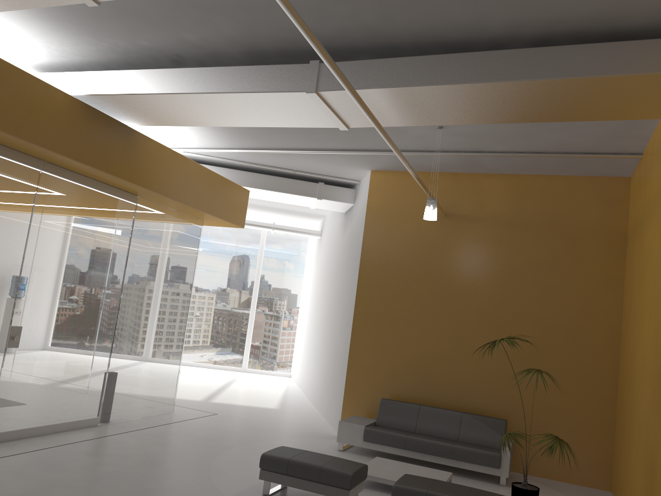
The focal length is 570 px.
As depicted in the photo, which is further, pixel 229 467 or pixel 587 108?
pixel 229 467

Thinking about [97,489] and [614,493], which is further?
[614,493]

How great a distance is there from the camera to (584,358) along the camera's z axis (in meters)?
8.31

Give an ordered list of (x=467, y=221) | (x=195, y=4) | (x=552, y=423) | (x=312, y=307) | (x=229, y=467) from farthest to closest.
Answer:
(x=312, y=307) > (x=467, y=221) > (x=552, y=423) > (x=229, y=467) > (x=195, y=4)

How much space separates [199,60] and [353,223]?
514 cm

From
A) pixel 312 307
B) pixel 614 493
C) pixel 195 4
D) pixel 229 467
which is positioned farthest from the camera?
pixel 312 307

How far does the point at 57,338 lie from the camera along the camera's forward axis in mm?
7206

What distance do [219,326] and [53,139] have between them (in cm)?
1138

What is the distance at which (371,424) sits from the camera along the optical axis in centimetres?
852

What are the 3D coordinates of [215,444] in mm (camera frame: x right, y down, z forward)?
(-1556, 2654, 7730)

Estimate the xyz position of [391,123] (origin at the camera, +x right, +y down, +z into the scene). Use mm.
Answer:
(658, -1347, 6176)

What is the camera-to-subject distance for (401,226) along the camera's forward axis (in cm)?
959

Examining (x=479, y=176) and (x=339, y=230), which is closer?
(x=479, y=176)

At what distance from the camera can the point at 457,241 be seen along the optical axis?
922 cm

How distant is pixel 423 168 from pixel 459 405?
150 inches

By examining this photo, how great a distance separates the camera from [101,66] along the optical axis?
6869mm

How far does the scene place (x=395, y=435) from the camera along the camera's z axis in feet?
26.3

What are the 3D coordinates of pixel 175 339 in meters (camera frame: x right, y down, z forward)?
(-2.57, 1.51, 9.47)

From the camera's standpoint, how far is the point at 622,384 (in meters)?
7.67

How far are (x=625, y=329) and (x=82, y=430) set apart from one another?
24.3ft

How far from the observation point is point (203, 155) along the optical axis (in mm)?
10346

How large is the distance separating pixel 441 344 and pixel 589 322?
7.19 ft

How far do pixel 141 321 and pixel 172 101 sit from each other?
146 inches
